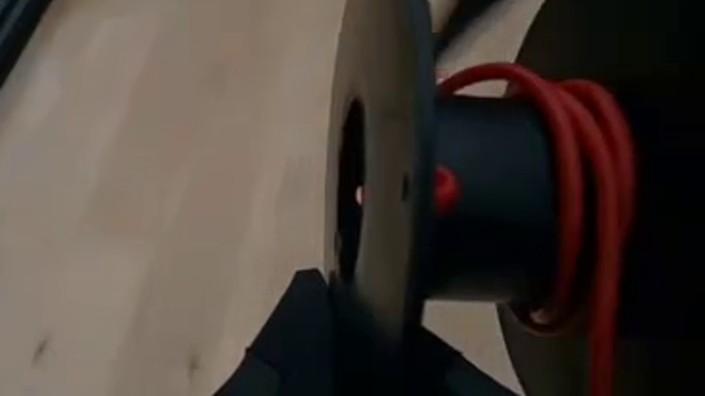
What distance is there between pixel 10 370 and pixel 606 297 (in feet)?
0.854

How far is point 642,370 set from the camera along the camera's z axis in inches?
3.77

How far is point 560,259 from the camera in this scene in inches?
3.95

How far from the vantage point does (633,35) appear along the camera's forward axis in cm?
10.4

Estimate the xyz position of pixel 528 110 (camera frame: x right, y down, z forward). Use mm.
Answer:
(29, -15, 108)

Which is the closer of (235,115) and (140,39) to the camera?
(235,115)

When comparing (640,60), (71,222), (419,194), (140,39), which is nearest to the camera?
(419,194)

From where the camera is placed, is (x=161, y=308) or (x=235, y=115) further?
(x=235, y=115)

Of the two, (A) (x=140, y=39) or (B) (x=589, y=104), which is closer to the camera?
(B) (x=589, y=104)

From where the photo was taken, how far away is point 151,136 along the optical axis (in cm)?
34.3

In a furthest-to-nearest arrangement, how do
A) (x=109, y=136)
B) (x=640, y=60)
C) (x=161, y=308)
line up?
1. (x=109, y=136)
2. (x=161, y=308)
3. (x=640, y=60)

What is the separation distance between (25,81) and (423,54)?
364 mm

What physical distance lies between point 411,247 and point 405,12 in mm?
29

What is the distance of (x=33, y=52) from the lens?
378 mm

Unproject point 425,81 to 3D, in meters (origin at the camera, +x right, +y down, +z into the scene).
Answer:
(0.008, -0.013, 0.071)

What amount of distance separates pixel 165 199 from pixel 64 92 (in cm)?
10.8

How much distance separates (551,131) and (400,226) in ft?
0.143

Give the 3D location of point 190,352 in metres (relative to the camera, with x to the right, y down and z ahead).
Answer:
(-0.073, 0.070, 0.272)

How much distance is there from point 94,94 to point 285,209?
0.145 m

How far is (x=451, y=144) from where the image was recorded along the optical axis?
10.3 cm

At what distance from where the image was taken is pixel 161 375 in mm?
265

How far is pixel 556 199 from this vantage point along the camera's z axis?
0.331 feet

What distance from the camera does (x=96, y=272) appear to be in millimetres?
292
